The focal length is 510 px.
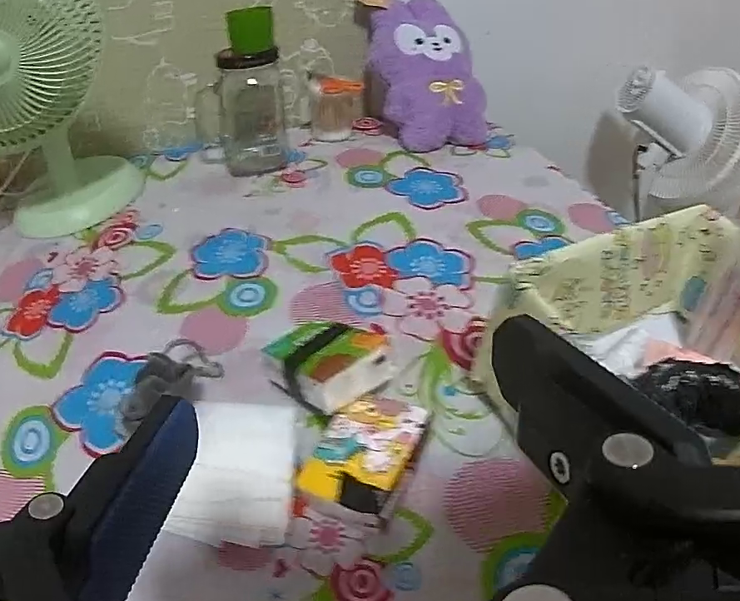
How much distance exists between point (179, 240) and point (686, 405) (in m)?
0.43

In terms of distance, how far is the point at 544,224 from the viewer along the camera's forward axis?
0.47 meters

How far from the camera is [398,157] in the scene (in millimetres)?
590

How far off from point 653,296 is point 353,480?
0.24 m

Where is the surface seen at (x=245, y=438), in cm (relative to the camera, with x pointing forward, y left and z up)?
(26.7, 6.8, -7.6)

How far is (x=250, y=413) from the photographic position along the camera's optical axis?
0.28 m

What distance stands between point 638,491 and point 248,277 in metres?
0.39

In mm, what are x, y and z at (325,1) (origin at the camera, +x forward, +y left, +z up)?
(589, 61, 391)

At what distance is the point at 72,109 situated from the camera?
40.2cm

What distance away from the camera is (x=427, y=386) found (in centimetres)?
32.5

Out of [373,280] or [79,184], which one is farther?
[79,184]

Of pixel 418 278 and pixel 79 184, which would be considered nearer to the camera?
pixel 418 278

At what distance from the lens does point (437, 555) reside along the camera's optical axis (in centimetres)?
23.7

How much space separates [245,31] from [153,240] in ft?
0.77

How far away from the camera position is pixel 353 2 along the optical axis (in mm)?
600

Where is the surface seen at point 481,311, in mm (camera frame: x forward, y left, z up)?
(380, -84, -9)

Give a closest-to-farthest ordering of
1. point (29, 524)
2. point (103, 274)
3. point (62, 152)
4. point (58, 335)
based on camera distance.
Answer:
point (29, 524)
point (58, 335)
point (103, 274)
point (62, 152)

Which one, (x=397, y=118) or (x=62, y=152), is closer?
(x=62, y=152)

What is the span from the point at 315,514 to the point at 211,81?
56.2 centimetres

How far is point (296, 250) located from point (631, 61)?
0.76 m

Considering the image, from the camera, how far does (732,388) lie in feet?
0.81

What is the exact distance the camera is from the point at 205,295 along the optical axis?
0.40 m

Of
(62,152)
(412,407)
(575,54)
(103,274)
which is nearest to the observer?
(412,407)
